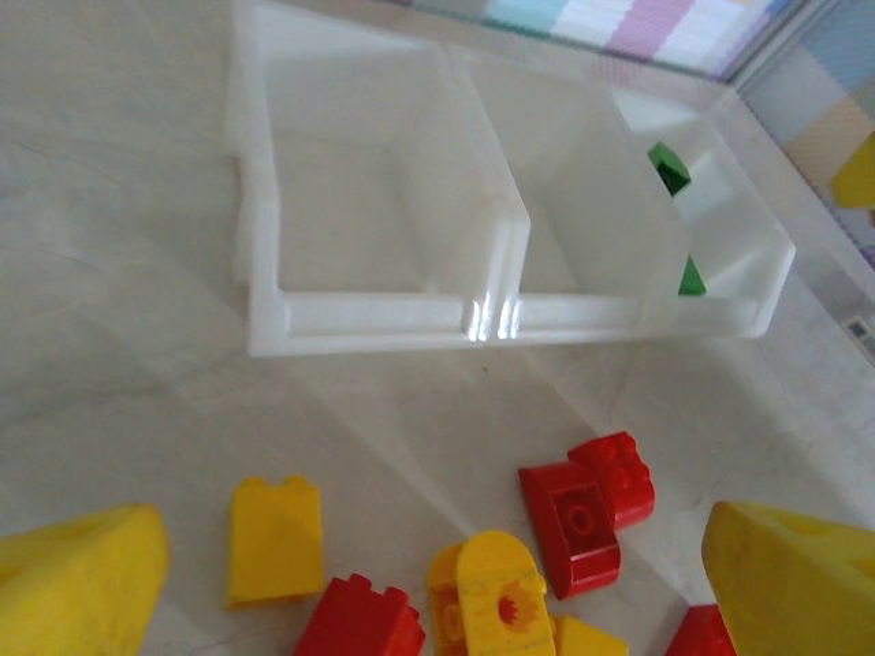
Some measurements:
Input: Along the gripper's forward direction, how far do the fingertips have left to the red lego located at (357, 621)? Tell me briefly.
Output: The red lego located at (357, 621) is 5.5 cm ahead.
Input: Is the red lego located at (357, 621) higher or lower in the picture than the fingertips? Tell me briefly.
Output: The red lego located at (357, 621) is lower in the picture.
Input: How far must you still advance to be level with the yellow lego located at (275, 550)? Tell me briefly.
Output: Approximately 6.9 cm.
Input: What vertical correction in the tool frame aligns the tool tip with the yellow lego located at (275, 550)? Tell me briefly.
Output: Nudge it 8.2 cm down.
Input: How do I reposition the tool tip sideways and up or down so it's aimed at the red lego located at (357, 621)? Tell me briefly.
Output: 2.6 cm left and 10.1 cm down.
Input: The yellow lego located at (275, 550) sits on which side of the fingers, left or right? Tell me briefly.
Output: Easy: left.
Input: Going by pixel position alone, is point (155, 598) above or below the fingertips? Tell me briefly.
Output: Point (155, 598) appears below the fingertips in the picture.
